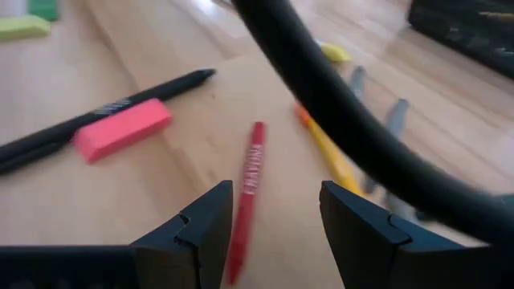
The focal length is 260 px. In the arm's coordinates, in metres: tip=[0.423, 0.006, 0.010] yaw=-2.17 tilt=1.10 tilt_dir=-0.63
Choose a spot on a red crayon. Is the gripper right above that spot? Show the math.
Red crayon: at (250, 186)
Going straight down, the gripper lands at: (275, 214)
Gap right in the image ≈ -0.012 m
Gap up in the image ≈ 0.014 m
Image right, in the arm's axes = (cos(yaw), sin(yaw)) = (cos(-2.17), sin(-2.17)) = (-0.564, -0.826)
Image up, in the arm's axes = (-sin(yaw), cos(yaw)) = (0.826, -0.564)
Move = gap right · image right + gap up · image up = -0.012 · (-0.564, -0.826) + 0.014 · (0.826, -0.564) = (0.018, 0.002) m
New position = tip + move = (0.423, 0.006) + (0.018, 0.002) = (0.441, 0.008) m
Length of the move = √(0.018² + 0.002²) = 0.018 m
Lined up (within 0.02 m)? 0.018 < 0.02, so yes
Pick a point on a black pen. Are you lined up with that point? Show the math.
Black pen: at (95, 112)
Going straight down, the gripper lands at: (275, 214)
Gap right in the image ≈ -0.100 m
Gap up in the image ≈ 0.050 m
Image right, in the arm's axes = (cos(yaw), sin(yaw)) = (cos(-2.17), sin(-2.17)) = (-0.564, -0.826)
Image up, in the arm's axes = (-sin(yaw), cos(yaw)) = (0.826, -0.564)
Move = gap right · image right + gap up · image up = -0.100 · (-0.564, -0.826) + 0.050 · (0.826, -0.564) = (0.098, 0.054) m
New position = tip + move = (0.423, 0.006) + (0.098, 0.054) = (0.521, 0.060) m
Length of the move = √(0.098² + 0.054²) = 0.112 m
Lined up (within 0.02 m)? 0.112 ≥ 0.02, so no
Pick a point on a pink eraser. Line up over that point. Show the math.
Pink eraser: at (121, 128)
Going straight down, the gripper lands at: (275, 214)
Gap right in the image ≈ -0.083 m
Gap up in the image ≈ 0.042 m
Image right, in the arm's axes = (cos(yaw), sin(yaw)) = (cos(-2.17), sin(-2.17)) = (-0.564, -0.826)
Image up, in the arm's axes = (-sin(yaw), cos(yaw)) = (0.826, -0.564)
Move = gap right · image right + gap up · image up = -0.083 · (-0.564, -0.826) + 0.042 · (0.826, -0.564) = (0.082, 0.045) m
New position = tip + move = (0.423, 0.006) + (0.082, 0.045) = (0.505, 0.051) m
Length of the move = √(0.082² + 0.045²) = 0.094 m
Lined up to begin with (within 0.02 m)? 0.094 ≥ 0.02, so no
